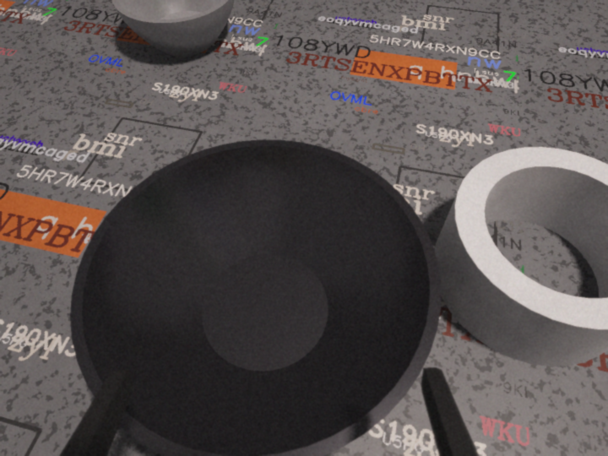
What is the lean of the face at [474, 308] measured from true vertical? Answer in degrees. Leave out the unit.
0

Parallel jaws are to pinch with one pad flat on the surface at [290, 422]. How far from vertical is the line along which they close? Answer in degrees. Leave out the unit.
46

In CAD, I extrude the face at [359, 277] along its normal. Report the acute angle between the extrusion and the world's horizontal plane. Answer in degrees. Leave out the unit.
49

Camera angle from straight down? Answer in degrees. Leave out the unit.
35

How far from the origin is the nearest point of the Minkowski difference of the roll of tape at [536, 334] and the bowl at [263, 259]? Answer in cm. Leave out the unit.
1.4

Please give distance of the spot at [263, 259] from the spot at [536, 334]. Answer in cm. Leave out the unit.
14.2

